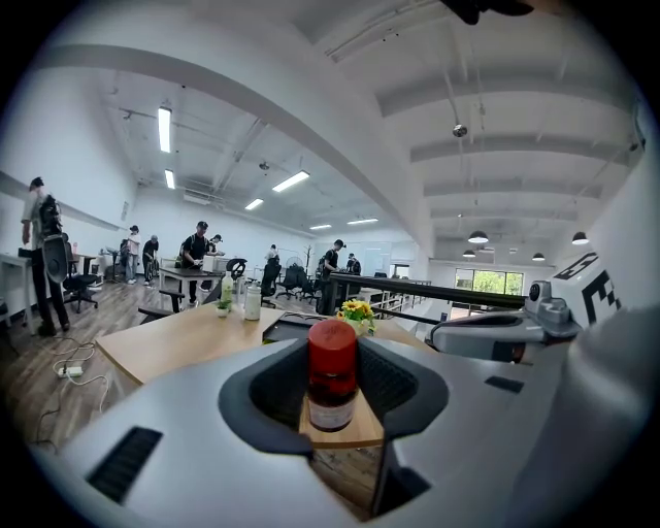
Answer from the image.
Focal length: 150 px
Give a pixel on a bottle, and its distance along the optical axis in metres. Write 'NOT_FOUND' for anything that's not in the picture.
[332, 376], 0.09 m
